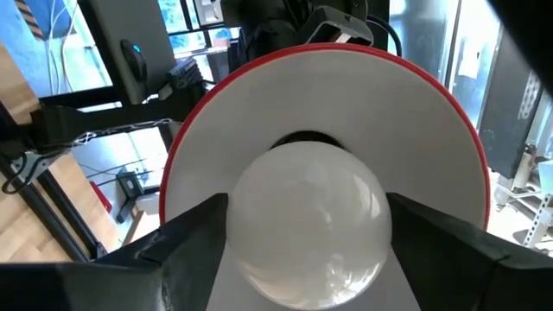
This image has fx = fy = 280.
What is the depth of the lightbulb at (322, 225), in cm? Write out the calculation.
Actual size ≈ 5.6 cm
Edges: (226, 225), (391, 225)
Size in pixels = 391 - 226 = 165 px
Distance = focal length · actual size / size in pixels = 280 · 5.6 / 165 = 9.5 cm
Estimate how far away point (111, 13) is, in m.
0.79
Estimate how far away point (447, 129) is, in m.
0.12
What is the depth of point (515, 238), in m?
2.13
